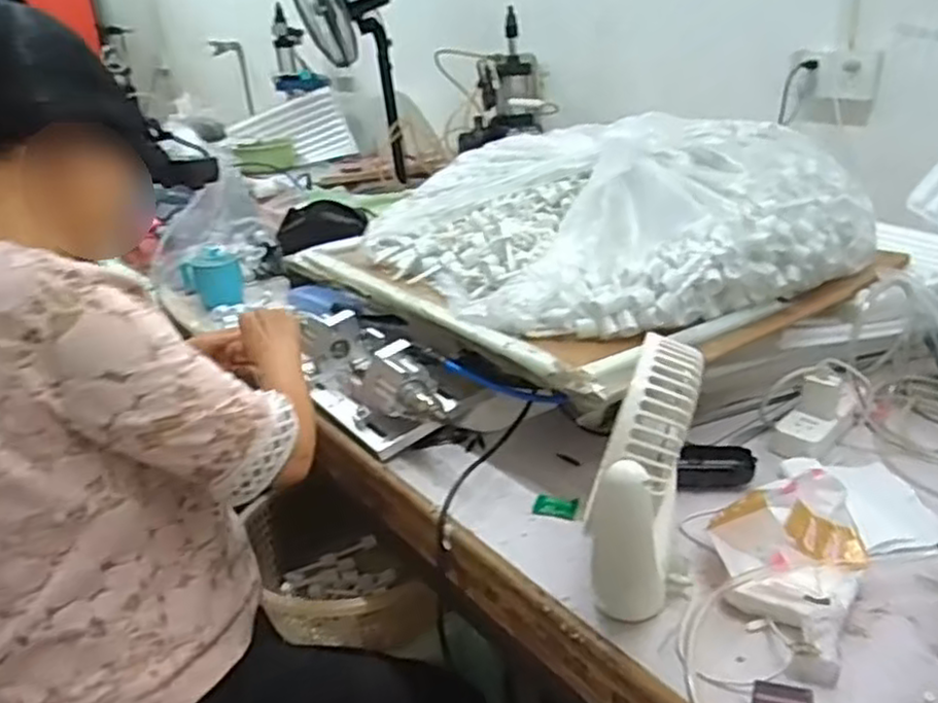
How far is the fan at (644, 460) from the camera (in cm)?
58.2
